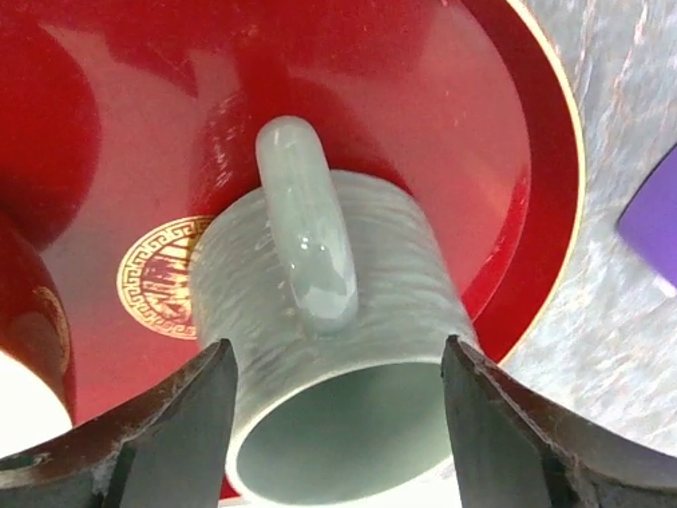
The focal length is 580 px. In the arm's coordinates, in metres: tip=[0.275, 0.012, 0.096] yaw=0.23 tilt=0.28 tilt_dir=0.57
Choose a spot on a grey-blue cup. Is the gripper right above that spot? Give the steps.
Grey-blue cup: pixel (398, 278)
Spot straight below the gripper: (323, 305)
Error right in the picture ≈ 0.028 m
Error up in the picture ≈ -0.010 m, after correcting for the viewing angle (in raw pixels, the point is above the landing spot)
Picture right, in the arm's axes = (cos(yaw), sin(yaw)) = (cos(0.23), sin(0.23)) = (0.974, 0.228)
Picture up, in the arm's axes = (-sin(yaw), cos(yaw)) = (-0.228, 0.974)
Move = error right · picture right + error up · picture up = 0.028 · (0.974, 0.228) + (-0.010) · (-0.228, 0.974) = (0.030, -0.003) m
Goal = tip + move = (0.275, 0.012) + (0.030, -0.003) = (0.305, 0.009) m
Length of the move = √(0.030² + (-0.003)²) = 0.030 m
Lined up (within 0.02 m)? 0.030 ≥ 0.02, so no
